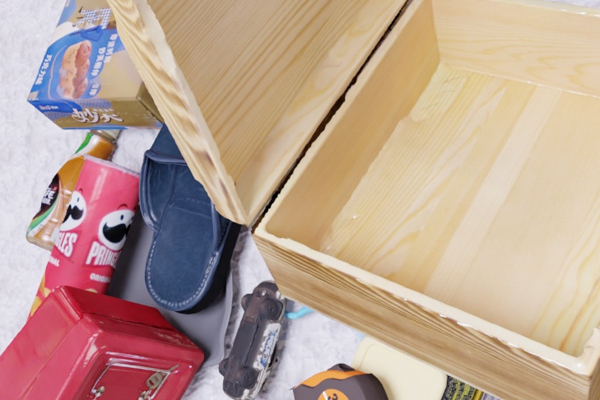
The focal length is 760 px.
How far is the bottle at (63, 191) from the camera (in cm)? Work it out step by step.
Endpoints: (107, 129), (31, 243)
Real span ≈ 15.4 cm
Span in pixels = √((107 - 31)² + (243 - 129)²) = 137 px
Distance from the camera = focal length · real span / span in pixels = 760 · 15.4 / 137 = 85.4 cm
